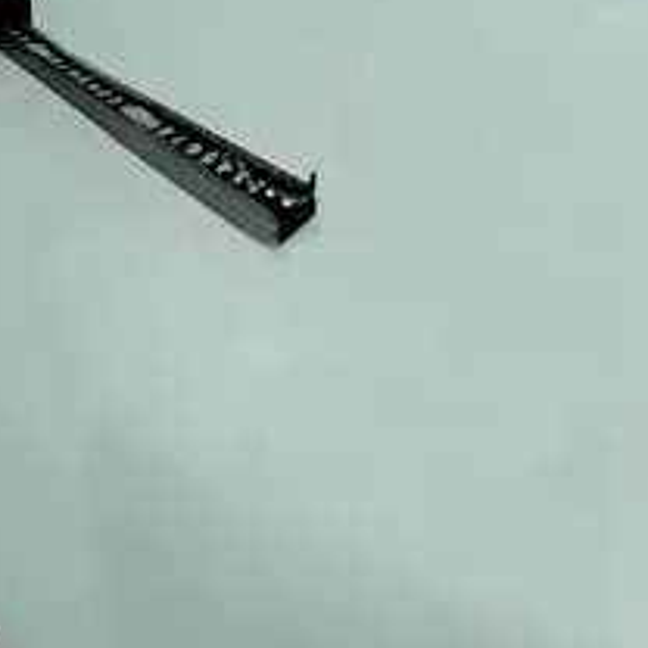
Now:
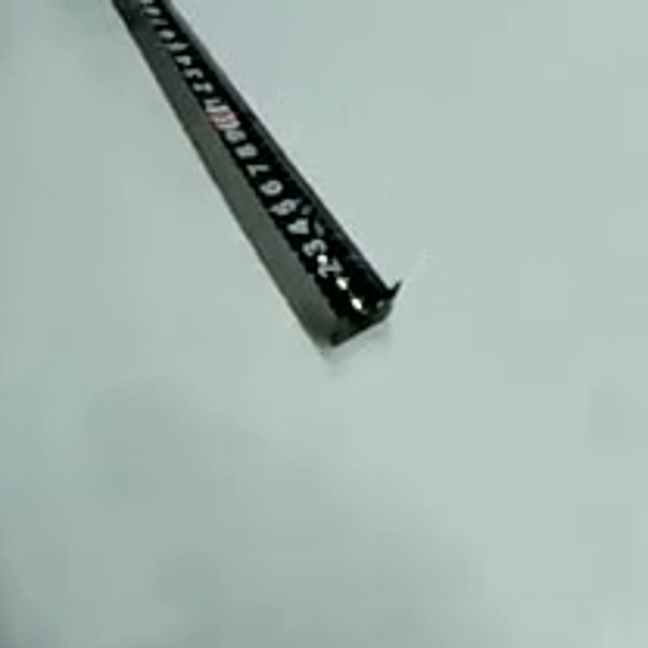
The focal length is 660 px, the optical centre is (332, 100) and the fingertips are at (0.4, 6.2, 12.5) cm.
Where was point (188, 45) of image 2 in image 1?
[92, 76]
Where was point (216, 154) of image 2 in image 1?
[146, 146]
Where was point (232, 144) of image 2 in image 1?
[153, 131]
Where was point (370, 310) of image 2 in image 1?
[299, 207]
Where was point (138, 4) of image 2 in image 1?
[42, 60]
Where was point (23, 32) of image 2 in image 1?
out of view
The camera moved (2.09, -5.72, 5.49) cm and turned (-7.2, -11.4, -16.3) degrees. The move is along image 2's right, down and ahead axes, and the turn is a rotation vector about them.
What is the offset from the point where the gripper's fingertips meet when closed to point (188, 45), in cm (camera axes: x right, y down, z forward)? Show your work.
Match in image 1: (92, 76)
Lens distortion: small
With the camera's turn undone = (92, 76) rotated by (7.2, 11.4, 16.3) degrees = (255, -50)
Disparity in y = -50 − 45 = -95 px
Pixels from centre = -50 − 100 = -150 px
Depth = (focal length × move down − pixels from centre × move ahead) ÷ disparity = (660 × (-5.72) − (-150) × 5.49) ÷ (-95) = (-3775.2 − (-823.5)) ÷ (-95) = -2951.7 ÷ (-95) = 31.1 cm
Right of the camera ≈ -7.0 cm
Down from the camera ≈ -2.7 cm
From the fingertips = (right, down, depth) − fingertips = (-7.0, -2.7, 31.1) − (0.4, 6.2, 12.5) = (-7.4, -8.9, 18.6) cm
If I closed now, would that point be between the fingertips? no
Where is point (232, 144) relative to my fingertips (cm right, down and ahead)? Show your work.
Match in image 1: (153, 131)
Lens distortion: small
With the camera's turn undone = (153, 131) rotated by (7.2, 11.4, 16.3) degrees = (296, 17)
Disparity in y = 17 − 144 = -127 px
Pixels from centre = 17 − 100 = -83 px
Depth = (focal length × move down − pixels from centre × move ahead) ÷ disparity = (660 × (-5.72) − (-83) × 5.49) ÷ (-127) = (-3775.2 − (-455.67)) ÷ (-127) = -3319.53 ÷ (-127) = 26.1 cm
Right of the camera = (x − centre x) × depth ÷ focal length = (232 − 332) × 26.1 ÷ 660 = -4.0 cm
Down from the camera = (y − centre y) × depth ÷ focal length = (144 − 100) × 26.1 ÷ 660 = 1.7 cm
From the fingertips = (right, down, depth) − fingertips = (-4.0, 1.7, 26.1) − (0.4, 6.2, 12.5) = (-4.4, -4.5, 13.6) cm
If I closed now, would that point be between the fingertips? no
